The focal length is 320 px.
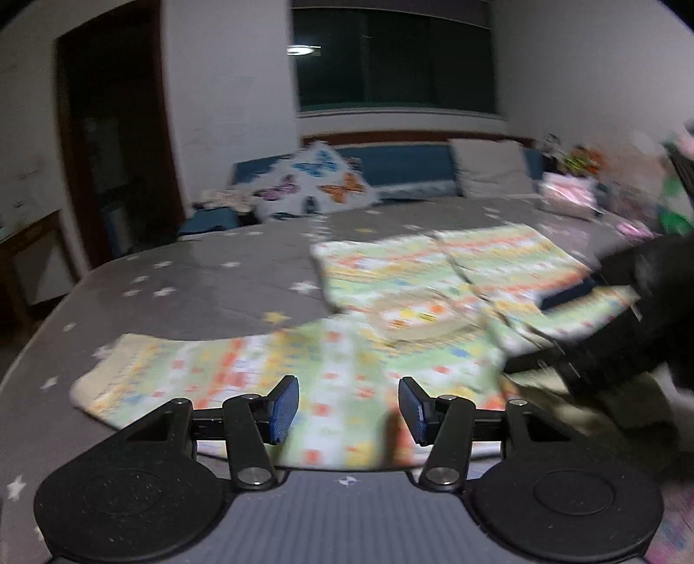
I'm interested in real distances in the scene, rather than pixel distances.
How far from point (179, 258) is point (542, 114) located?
9.610 ft

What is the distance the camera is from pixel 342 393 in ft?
0.668

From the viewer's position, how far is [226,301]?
1.103 ft

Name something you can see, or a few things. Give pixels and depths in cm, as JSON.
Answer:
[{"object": "pink tissue pack", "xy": [568, 195], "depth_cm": 53.5}, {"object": "grey pillow", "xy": [490, 174], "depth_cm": 183.9}, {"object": "shirt", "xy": [434, 278], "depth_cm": 34.7}, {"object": "butterfly cushion", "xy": [312, 182], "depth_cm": 151.7}, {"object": "blue sofa", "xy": [391, 165], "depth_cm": 184.6}]

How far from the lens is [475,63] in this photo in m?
2.293

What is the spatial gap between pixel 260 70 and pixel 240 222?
3.355 ft

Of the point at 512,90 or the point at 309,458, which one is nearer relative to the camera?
the point at 309,458

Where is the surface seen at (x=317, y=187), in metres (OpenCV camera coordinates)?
(-0.151, -0.576, 1.513)

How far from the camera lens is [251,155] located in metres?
1.766

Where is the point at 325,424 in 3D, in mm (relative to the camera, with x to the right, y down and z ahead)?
(-14, 70, 182)

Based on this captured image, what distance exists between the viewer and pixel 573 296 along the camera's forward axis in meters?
0.201

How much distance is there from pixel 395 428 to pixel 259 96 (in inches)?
79.87

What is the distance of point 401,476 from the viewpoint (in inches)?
2.39

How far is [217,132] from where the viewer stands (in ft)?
5.369

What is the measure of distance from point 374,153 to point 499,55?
2068 millimetres

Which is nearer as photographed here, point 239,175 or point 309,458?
point 309,458

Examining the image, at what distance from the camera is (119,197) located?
8.393 feet

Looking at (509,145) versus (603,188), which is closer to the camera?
(603,188)
